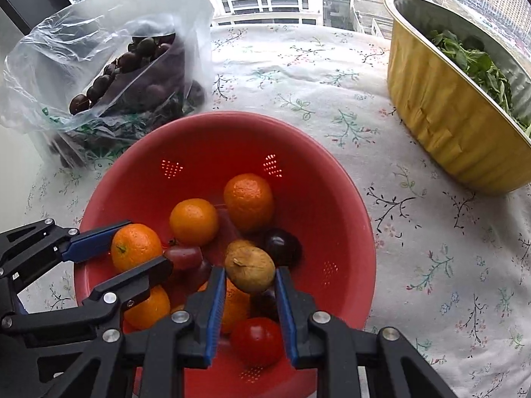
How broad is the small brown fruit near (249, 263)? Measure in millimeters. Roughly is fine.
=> 27 mm
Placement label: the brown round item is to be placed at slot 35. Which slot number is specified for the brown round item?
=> The specified slot number is 35.
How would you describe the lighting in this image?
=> Bright, natural-looking light.
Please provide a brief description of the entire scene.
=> A black gripper reaches over a red bowl containing orange, red, brown and dark round produce. A clear plastic bag of dark round items and a gold-coloured container of leafy greens are also on the patterned cloth.
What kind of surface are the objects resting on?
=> A pale tablecloth with a floral pattern.
